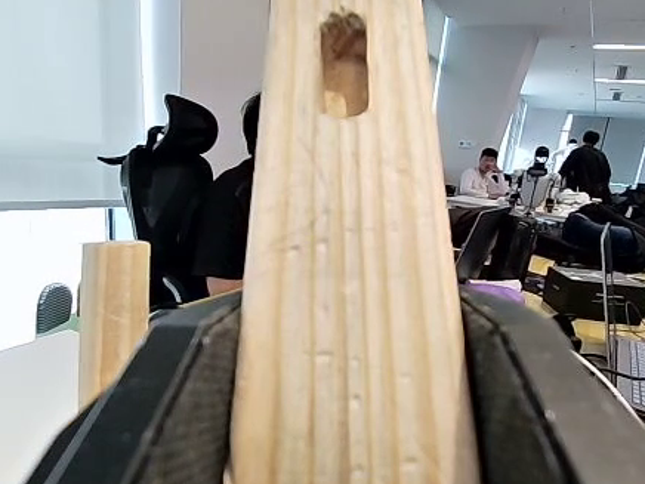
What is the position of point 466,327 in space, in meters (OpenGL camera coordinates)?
(0.025, -0.015, -0.076)

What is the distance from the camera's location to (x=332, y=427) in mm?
66

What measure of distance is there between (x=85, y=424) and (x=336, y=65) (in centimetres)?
8.1

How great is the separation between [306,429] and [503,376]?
0.030 meters

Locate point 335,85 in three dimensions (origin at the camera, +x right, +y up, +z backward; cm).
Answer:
(0.3, 3.3, -9.7)

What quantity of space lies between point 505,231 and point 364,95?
1039mm

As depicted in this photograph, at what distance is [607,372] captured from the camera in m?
0.689

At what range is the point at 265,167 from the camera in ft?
0.287

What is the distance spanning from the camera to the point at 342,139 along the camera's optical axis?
8.6 cm

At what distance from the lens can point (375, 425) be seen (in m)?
0.065

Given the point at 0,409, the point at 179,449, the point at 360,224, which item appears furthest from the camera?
the point at 0,409

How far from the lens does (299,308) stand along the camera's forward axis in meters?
0.073

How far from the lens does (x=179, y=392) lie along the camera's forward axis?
58mm

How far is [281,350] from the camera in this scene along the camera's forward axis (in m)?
0.071

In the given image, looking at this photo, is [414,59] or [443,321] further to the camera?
[414,59]

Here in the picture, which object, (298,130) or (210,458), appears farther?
(298,130)

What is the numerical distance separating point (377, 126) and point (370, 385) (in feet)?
0.159

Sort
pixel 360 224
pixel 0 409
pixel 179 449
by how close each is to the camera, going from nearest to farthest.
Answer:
pixel 179 449, pixel 360 224, pixel 0 409

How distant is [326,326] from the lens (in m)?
0.071

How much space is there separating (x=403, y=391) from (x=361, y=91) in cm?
6.1

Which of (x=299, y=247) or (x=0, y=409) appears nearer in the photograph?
(x=299, y=247)

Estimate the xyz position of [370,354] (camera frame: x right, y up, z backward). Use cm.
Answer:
(0.8, -1.8, -6.9)
